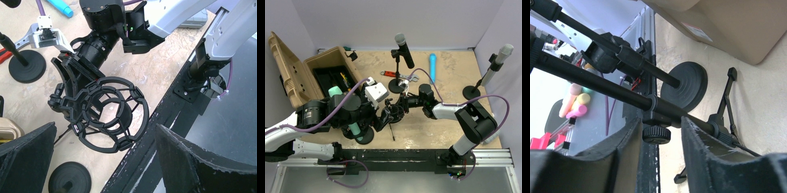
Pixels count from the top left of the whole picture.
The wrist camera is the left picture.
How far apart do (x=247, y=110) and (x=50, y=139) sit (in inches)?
24.16

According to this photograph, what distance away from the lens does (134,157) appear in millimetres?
483

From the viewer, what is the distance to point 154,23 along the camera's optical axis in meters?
0.311

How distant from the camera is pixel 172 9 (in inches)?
11.42

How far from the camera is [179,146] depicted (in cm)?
9.7

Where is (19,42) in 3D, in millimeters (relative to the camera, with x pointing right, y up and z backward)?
(-347, 171, -529)

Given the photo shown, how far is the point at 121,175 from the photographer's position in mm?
466

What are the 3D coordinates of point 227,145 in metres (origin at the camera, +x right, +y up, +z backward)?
(0.286, -0.143, -0.526)

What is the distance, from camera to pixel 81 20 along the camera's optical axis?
594 millimetres

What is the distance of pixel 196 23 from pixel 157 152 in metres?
0.445

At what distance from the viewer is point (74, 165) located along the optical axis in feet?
1.482

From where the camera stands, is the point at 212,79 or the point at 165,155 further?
the point at 212,79

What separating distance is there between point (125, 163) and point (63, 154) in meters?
0.171

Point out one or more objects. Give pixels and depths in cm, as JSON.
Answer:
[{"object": "black shock mount", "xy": [106, 113], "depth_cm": 51.1}]

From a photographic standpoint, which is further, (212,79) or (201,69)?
(212,79)

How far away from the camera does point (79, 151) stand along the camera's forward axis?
470 millimetres

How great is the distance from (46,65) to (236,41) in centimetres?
50.7

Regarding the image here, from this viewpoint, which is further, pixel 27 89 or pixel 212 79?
pixel 212 79
